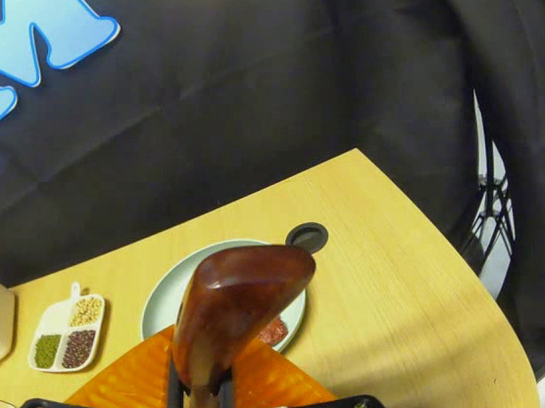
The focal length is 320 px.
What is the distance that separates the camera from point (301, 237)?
405mm

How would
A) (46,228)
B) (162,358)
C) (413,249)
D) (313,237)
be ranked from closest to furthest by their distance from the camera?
(162,358), (413,249), (313,237), (46,228)

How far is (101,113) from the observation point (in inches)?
18.63

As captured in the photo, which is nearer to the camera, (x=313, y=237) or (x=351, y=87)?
(x=313, y=237)

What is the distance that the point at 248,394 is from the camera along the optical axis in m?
0.086

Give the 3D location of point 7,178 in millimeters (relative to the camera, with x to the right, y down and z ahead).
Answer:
(-528, -57, 469)

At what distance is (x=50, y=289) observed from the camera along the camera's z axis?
19.14 inches

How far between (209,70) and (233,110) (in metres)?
0.090

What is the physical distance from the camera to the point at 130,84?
460 millimetres

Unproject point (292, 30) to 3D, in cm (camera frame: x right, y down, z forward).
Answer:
(5.3, -33.1, 46.4)

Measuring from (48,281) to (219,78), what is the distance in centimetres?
56.6

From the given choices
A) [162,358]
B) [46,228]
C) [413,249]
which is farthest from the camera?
[46,228]

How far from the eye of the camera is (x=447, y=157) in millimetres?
584

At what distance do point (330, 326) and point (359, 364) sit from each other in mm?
58

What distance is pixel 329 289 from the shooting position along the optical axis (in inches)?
13.15

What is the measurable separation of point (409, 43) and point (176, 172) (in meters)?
0.526

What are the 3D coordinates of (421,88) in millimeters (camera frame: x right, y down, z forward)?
(295, -236, 512)

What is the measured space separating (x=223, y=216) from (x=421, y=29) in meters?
0.526

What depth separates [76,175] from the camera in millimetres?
520

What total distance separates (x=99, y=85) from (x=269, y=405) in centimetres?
55.7

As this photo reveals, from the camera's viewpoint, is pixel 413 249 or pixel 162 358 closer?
pixel 162 358

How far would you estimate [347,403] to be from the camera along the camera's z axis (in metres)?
0.073

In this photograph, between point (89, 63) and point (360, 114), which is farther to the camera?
point (360, 114)
